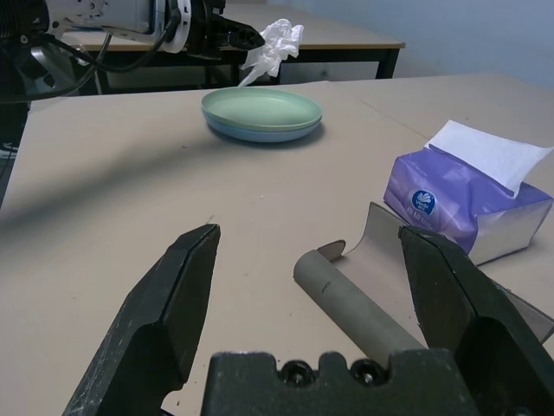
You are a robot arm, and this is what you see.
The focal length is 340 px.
<question>Answer this for the image: the point at <246, 110> closer to the camera than the purple tissue box at <471, 204>? Write 1 for yes and 0 for no.</question>
<answer>0</answer>
<question>Need depth of the point at <424, 298> from the camera. [centimetres]</question>
<answer>Roughly 9.9 centimetres.</answer>
<question>Where along the depth axis is the point at <350, 53>, counting from the camera, in centimetres?</question>
<answer>Roughly 124.6 centimetres.</answer>
<question>What distance separates the point at <185, 212> from the camera, in centimetres?</question>
<answer>Roughly 33.8 centimetres.</answer>
<question>So how far away from us is the point at <473, 22> in this picture, in centimetres?</question>
<answer>Roughly 144.7 centimetres.</answer>
<question>Is the point at <441, 52> nearer the camera than the point at <49, 305>, or is it the reverse?</question>
<answer>The point at <49, 305>.</answer>
